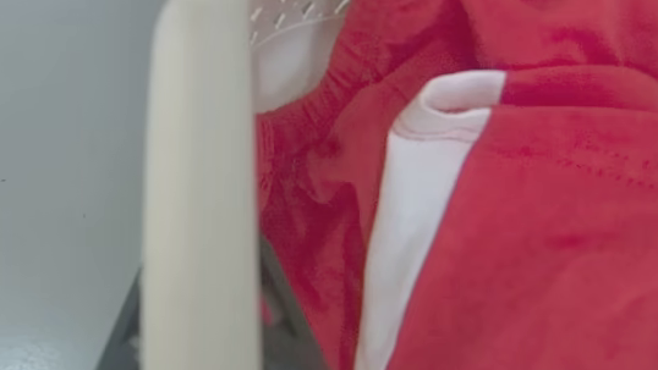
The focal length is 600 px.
What's the depth to pixel (26, 355)? [millimetres] Return JSON.
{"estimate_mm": 198}
I need to know which of pixel (9, 276) and pixel (347, 56) is farther from the camera. Return JSON.
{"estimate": "pixel (9, 276)"}
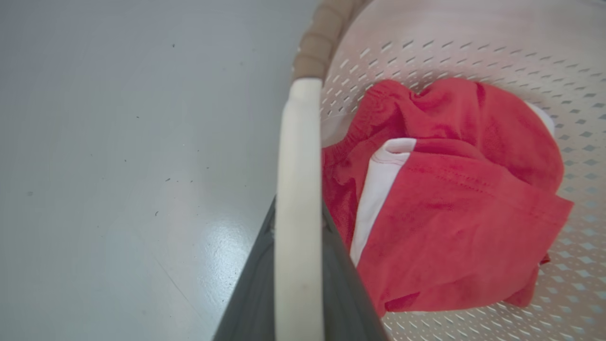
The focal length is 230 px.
What's the depth to pixel (391, 129)? [millimetres] Return JSON.
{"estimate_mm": 151}
I need to know which of pixel (412, 134) and pixel (81, 65) is farther from the camera. Return JSON.
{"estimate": "pixel (81, 65)"}
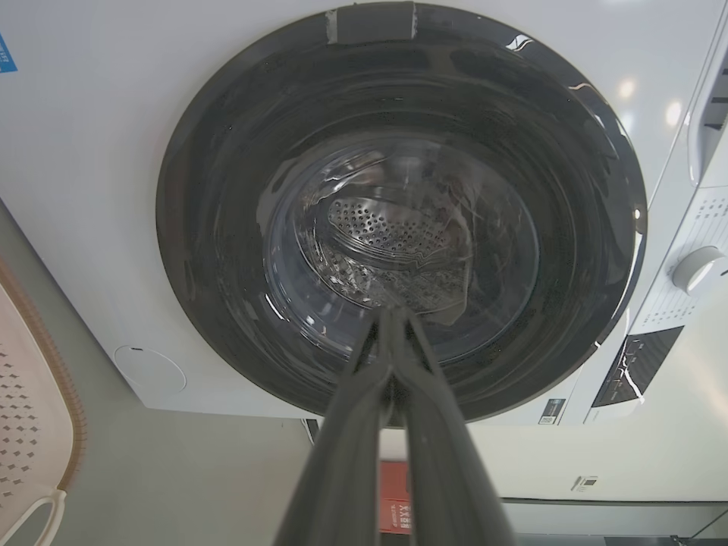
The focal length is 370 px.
What's the depth to pixel (4, 77)? [millimetres] Return JSON.
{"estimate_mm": 340}
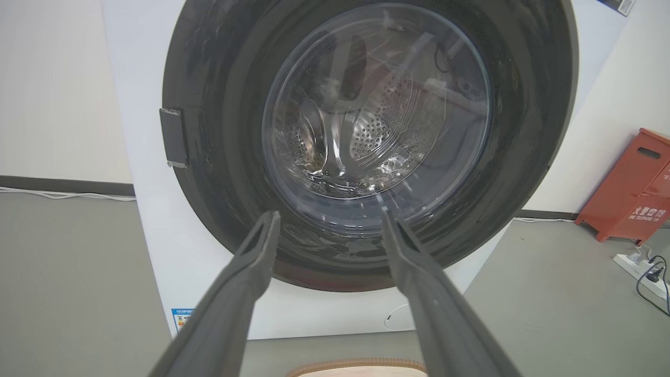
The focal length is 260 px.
What's the depth to pixel (265, 315)? [millimetres] Return JSON.
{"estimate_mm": 473}
